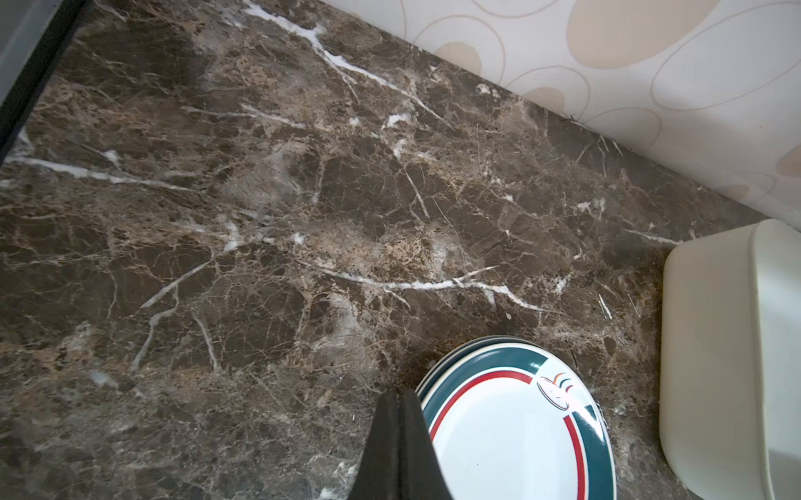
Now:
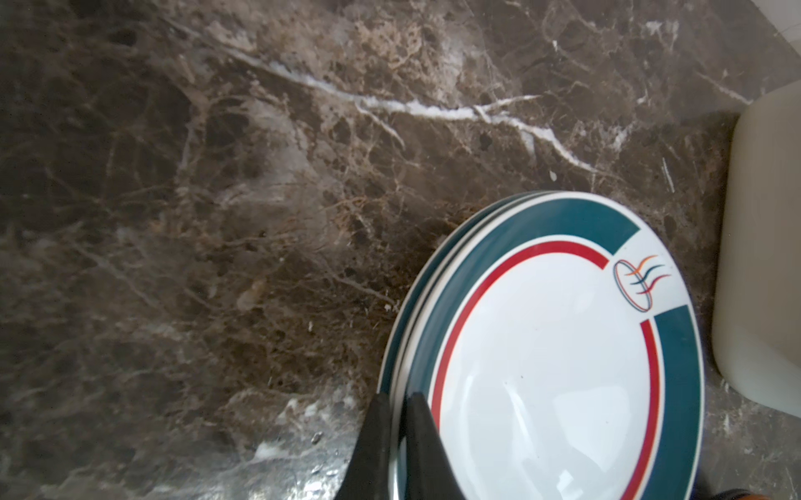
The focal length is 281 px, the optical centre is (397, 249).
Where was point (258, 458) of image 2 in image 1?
[321, 497]
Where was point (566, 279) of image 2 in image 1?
[512, 392]
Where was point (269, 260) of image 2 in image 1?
[334, 378]
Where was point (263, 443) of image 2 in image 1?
[324, 488]
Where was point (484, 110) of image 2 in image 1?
[460, 280]
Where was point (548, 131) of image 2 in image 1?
[504, 287]
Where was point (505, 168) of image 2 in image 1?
[474, 315]
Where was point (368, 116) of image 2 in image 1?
[390, 293]
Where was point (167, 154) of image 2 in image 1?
[292, 325]
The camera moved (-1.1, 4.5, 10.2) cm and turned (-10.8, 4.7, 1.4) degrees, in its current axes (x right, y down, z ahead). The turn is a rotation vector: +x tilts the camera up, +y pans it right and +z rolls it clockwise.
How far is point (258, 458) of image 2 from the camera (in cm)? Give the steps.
In image 1: (321, 497)
Lens distortion: small, but non-square pixels can throw off triangulation
Depth ≈ 10.4 cm
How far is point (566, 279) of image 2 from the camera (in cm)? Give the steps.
In image 1: (512, 392)
Lens distortion: small, but non-square pixels can throw off triangulation
Depth ≈ 14.0 cm
